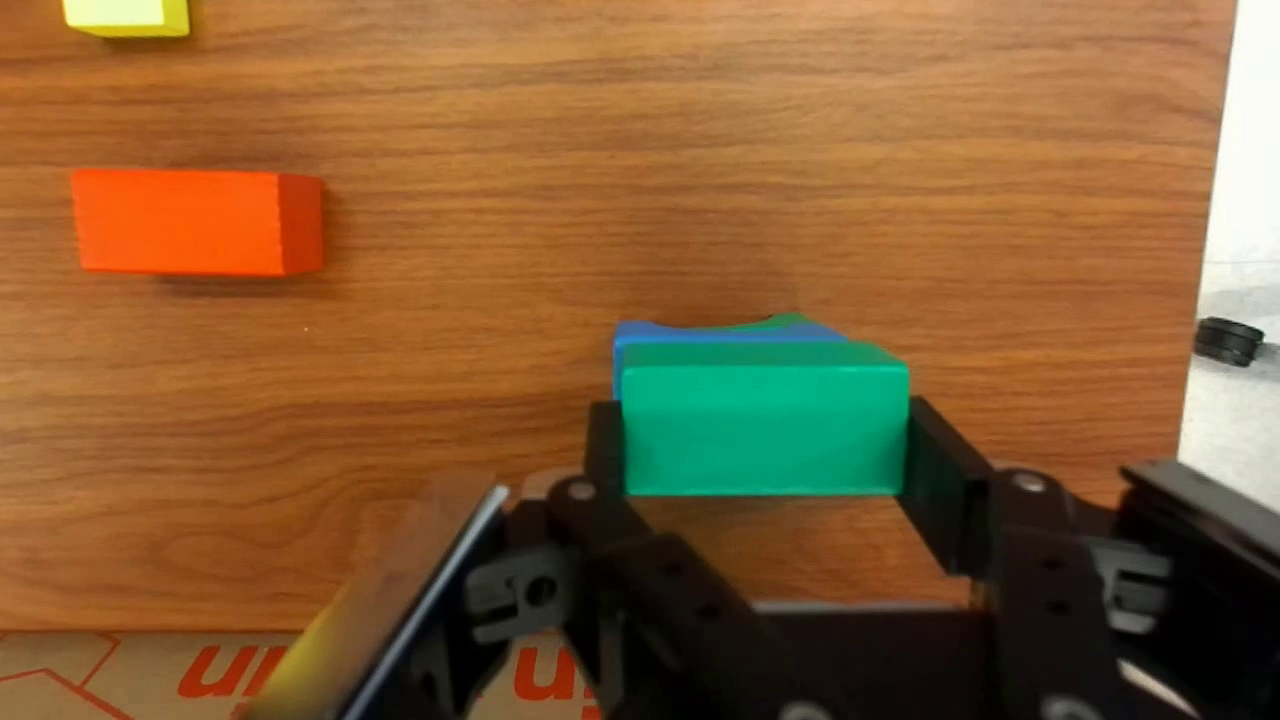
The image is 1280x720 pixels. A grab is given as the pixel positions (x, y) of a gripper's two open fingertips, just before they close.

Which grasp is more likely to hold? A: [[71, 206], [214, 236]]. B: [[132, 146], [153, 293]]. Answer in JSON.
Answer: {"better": "B", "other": "finger_hits_object"}

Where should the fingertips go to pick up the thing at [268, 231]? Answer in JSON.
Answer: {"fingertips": [[217, 140], [234, 300]]}

